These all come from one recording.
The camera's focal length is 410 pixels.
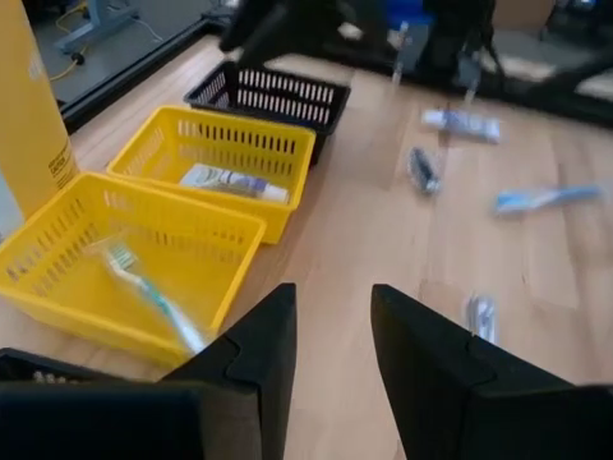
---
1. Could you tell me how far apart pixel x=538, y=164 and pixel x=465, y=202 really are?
about 14.3 centimeters
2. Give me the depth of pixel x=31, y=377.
about 21.5 centimeters
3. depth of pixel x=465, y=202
about 43.4 centimeters
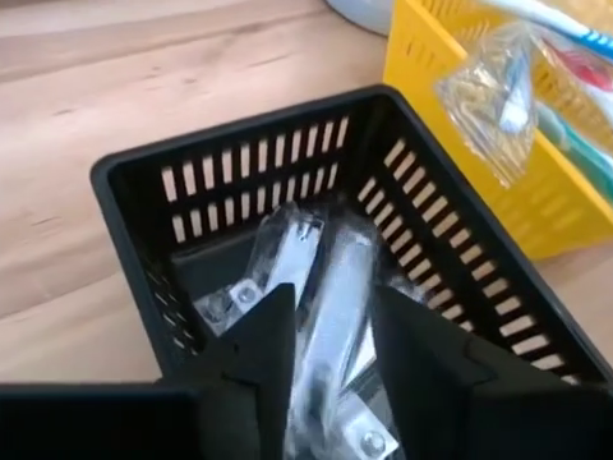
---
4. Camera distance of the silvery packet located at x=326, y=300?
about 14.6 centimeters
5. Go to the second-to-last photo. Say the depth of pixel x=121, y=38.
about 254.5 centimeters
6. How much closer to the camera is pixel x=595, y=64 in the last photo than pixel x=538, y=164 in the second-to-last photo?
31.5 centimeters
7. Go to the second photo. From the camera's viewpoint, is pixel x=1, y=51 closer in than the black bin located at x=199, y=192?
no
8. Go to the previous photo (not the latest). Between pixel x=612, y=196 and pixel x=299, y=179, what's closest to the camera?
pixel x=299, y=179
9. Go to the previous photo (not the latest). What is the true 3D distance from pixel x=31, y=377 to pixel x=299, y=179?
about 22.2 centimeters
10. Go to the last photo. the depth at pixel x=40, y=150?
about 17.6 centimeters
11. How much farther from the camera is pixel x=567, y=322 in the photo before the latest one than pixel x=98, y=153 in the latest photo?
15.7 centimeters
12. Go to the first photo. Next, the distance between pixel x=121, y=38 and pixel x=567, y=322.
about 288.7 centimeters
